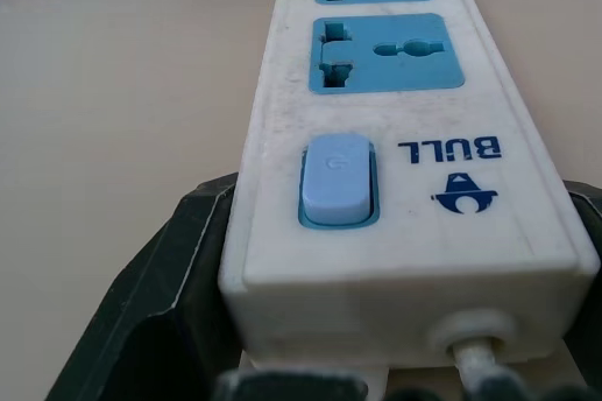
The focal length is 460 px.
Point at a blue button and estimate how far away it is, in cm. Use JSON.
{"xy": [334, 192], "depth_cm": 7.1}
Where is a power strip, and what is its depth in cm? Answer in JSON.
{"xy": [404, 225], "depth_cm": 6.9}
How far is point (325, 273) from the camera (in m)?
0.064
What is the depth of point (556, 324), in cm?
7.1
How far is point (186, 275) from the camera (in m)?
0.061
